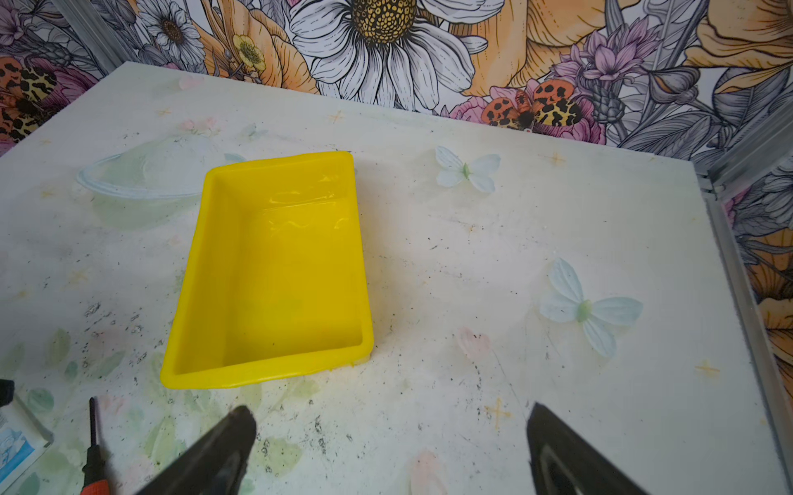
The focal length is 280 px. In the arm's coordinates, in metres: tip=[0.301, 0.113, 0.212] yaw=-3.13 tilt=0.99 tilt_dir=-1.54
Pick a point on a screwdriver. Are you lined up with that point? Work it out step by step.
Screwdriver: pixel (95, 475)
Going straight down, the gripper lands at: (393, 425)
Error right in the image ≈ -0.274 m
Error up in the image ≈ -0.035 m
Image right, in the arm's axes = (cos(yaw), sin(yaw)) = (cos(-3.13), sin(-3.13)) = (-1.000, -0.012)
Image up, in the arm's axes = (-sin(yaw), cos(yaw)) = (0.012, -1.000)
Move = error right · image right + error up · image up = -0.274 · (-1.000, -0.012) + (-0.035) · (0.012, -1.000) = (0.274, 0.038) m
Target = tip + move = (0.301, 0.113) + (0.274, 0.038) = (0.575, 0.151) m
Length of the move = √(0.274² + 0.038²) = 0.277 m
Lined up (within 0.02 m)? 0.277 ≥ 0.02, so no
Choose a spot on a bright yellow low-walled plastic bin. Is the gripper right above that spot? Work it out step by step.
Bright yellow low-walled plastic bin: pixel (274, 317)
Going straight down, the gripper lands at: (393, 425)
Error right in the image ≈ -0.139 m
Error up in the image ≈ 0.106 m
Image right, in the arm's axes = (cos(yaw), sin(yaw)) = (cos(-3.13), sin(-3.13)) = (-1.000, -0.012)
Image up, in the arm's axes = (-sin(yaw), cos(yaw)) = (0.012, -1.000)
Move = error right · image right + error up · image up = -0.139 · (-1.000, -0.012) + 0.106 · (0.012, -1.000) = (0.140, -0.104) m
Target = tip + move = (0.301, 0.113) + (0.140, -0.104) = (0.441, 0.009) m
Length of the move = √(0.140² + (-0.104)²) = 0.174 m
Lined up (within 0.02 m)? 0.174 ≥ 0.02, so no
